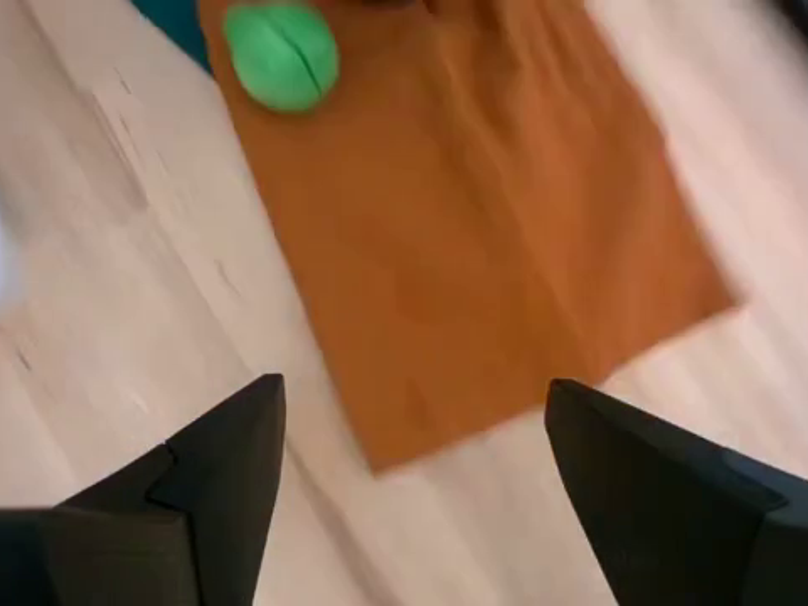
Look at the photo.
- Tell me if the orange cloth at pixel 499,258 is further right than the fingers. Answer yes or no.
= Yes.
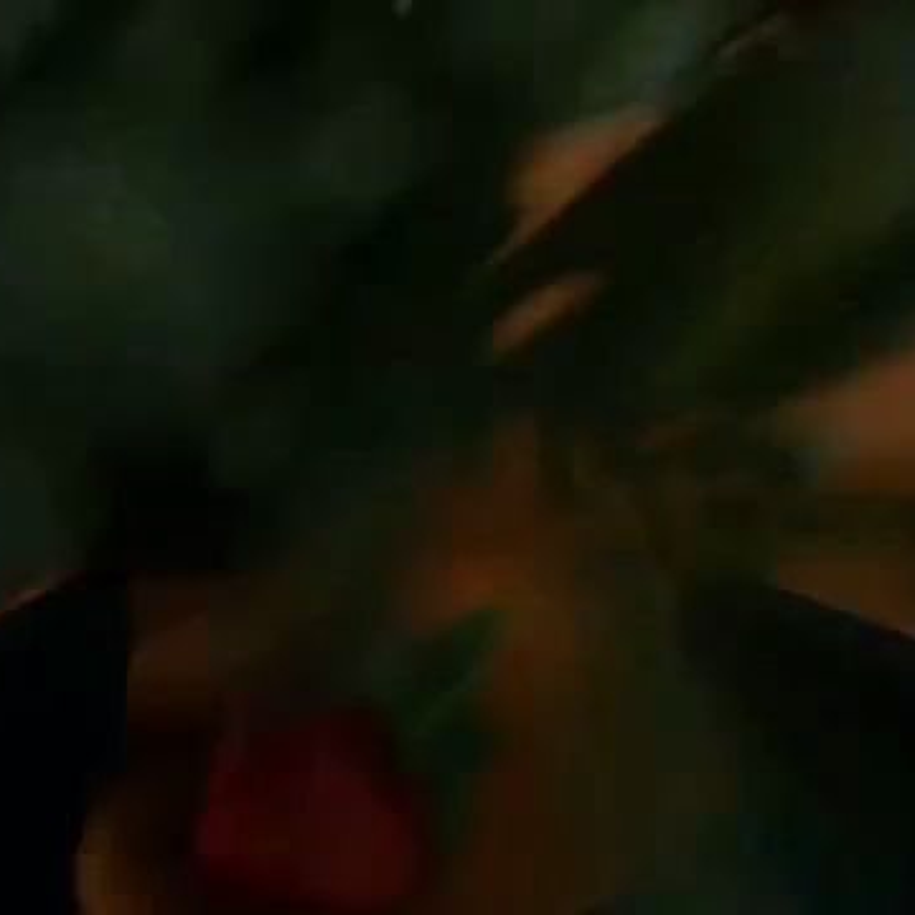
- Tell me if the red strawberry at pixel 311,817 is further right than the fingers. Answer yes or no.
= No.
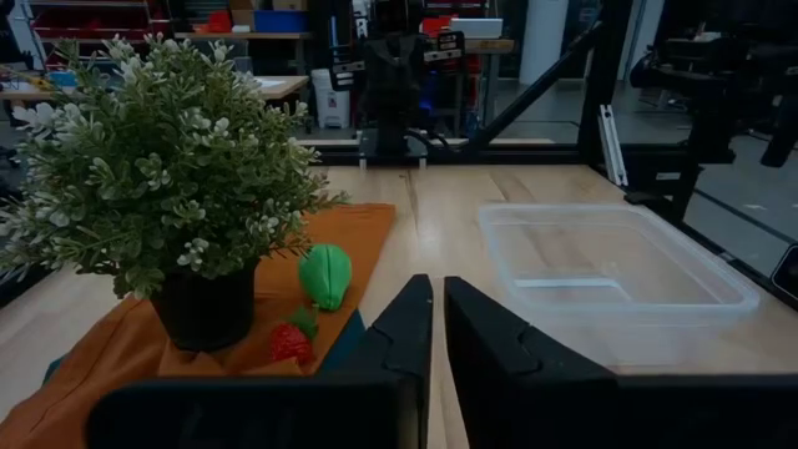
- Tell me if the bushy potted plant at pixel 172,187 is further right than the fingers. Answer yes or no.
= No.
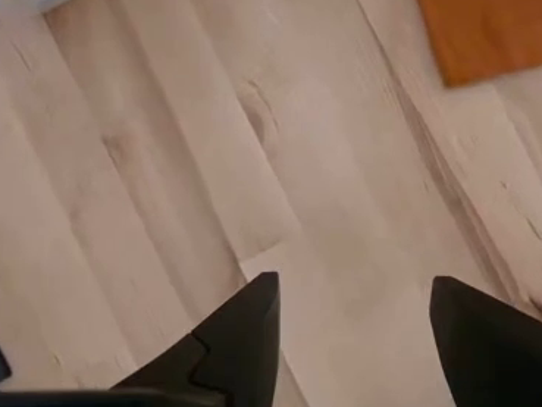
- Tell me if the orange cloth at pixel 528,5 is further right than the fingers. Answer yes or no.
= Yes.
